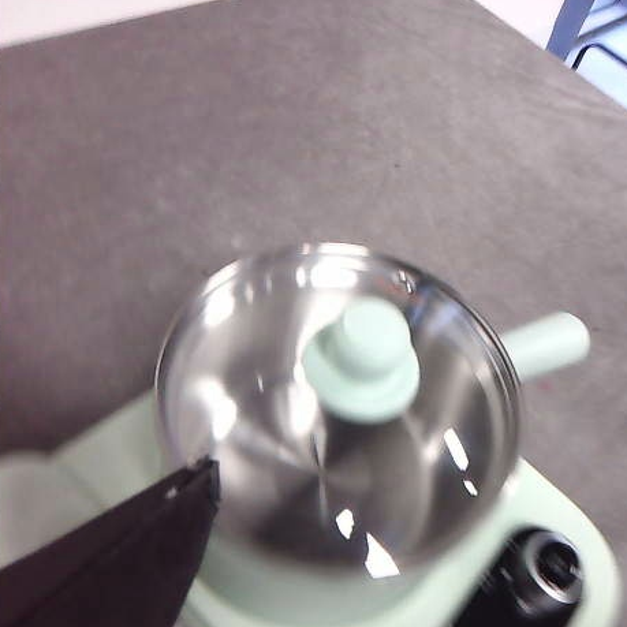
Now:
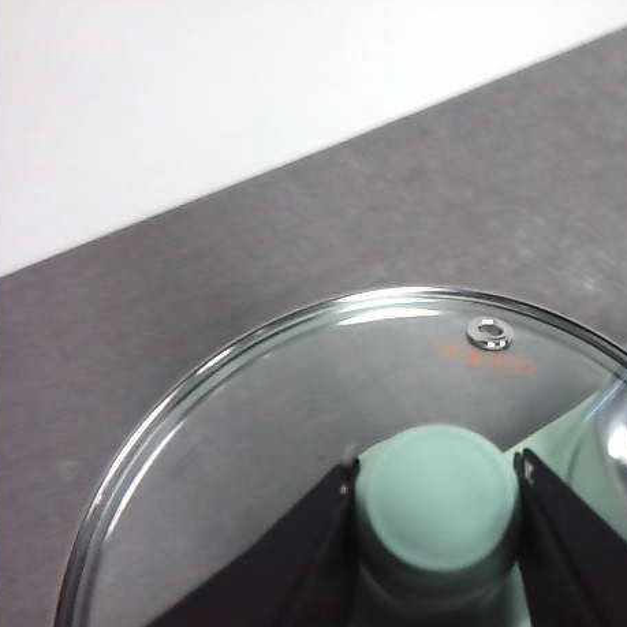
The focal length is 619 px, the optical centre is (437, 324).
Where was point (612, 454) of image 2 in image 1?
moved
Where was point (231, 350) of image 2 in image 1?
moved
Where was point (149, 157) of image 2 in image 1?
out of view
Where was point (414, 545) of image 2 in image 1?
moved
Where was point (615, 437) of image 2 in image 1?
moved
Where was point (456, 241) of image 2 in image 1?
[76, 190]
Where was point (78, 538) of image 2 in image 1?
moved
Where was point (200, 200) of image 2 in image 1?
out of view
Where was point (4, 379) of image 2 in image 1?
out of view
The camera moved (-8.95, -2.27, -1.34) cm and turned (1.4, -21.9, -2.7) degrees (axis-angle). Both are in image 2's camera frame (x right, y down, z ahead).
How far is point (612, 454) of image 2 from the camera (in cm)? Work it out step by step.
Same point in image 1: it moved, so can't triangulate
Depth by eye ≈ 16.2 cm
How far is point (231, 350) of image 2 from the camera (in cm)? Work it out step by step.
Same point in image 1: it moved, so can't triangulate
Depth by eye ≈ 16.9 cm
